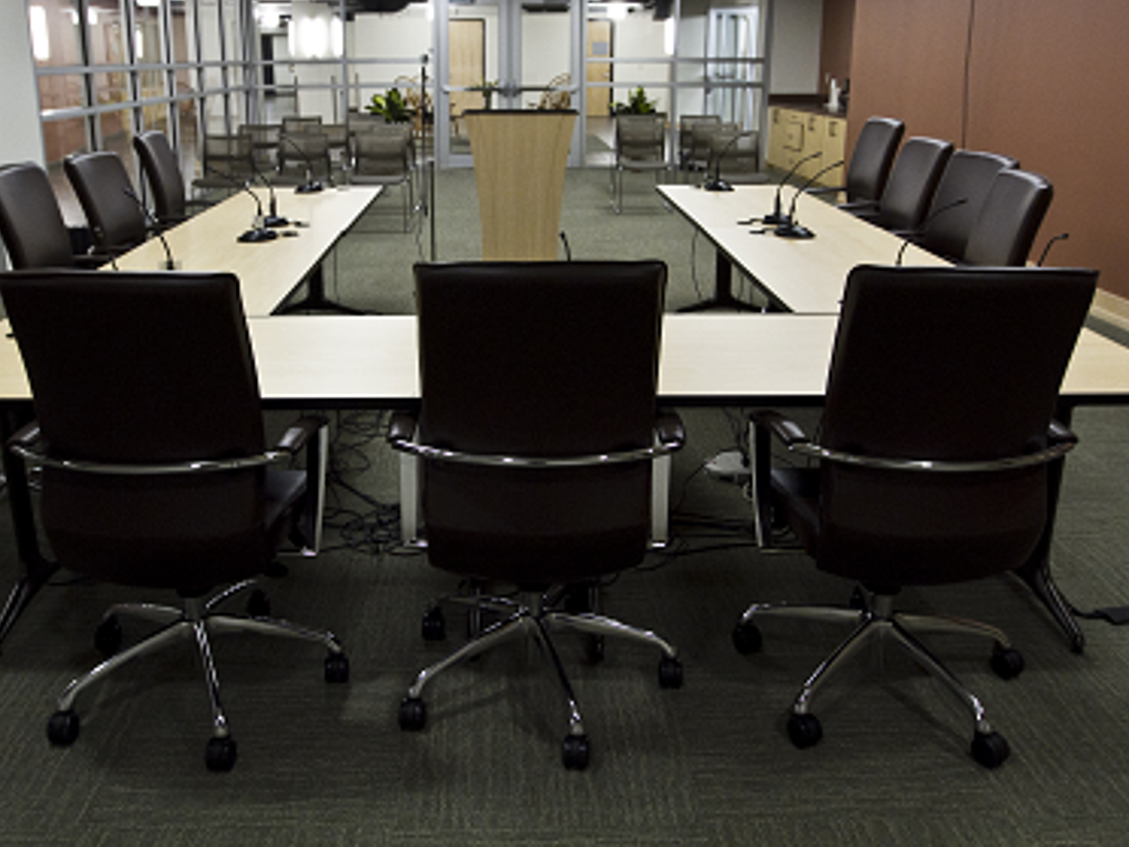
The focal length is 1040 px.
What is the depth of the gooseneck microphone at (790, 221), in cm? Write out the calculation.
Edges: (836, 161), (793, 239)
Real size parallel to the image plane ≈ 37.7 cm
Apparent size = √((836 - 793)² + (239 - 161)²) = 89 px
Distance from the camera = focal length × real size / apparent size = 1040 × 37.7 / 89 = 440.5 cm
